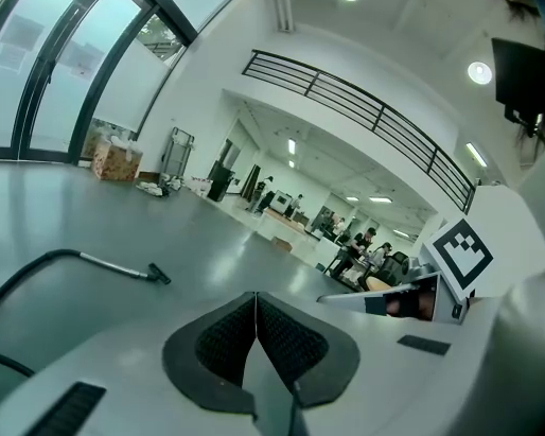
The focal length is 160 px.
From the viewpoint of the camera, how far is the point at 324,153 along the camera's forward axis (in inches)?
167.38

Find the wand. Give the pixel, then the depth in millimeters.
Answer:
[109, 266], 687 millimeters

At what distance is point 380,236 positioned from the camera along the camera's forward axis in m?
7.133

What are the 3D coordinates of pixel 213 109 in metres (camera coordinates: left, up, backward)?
(1.226, 2.375, -2.939)

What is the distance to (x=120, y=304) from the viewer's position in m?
0.574

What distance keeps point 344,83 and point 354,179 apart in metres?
2.953

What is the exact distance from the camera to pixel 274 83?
2733 mm

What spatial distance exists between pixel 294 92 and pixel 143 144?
2.850m

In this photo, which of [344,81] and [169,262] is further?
[344,81]

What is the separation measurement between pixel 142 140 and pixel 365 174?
5.054m

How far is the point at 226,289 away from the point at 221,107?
371.7cm

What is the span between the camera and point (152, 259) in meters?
1.013

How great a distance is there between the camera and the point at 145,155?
2085 millimetres

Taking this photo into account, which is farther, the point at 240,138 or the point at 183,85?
the point at 240,138

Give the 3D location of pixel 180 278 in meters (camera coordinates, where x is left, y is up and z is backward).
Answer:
(0.680, -0.463, -1.046)

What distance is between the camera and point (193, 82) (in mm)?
2038

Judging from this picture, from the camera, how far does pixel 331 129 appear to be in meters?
2.638

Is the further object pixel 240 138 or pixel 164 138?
pixel 240 138
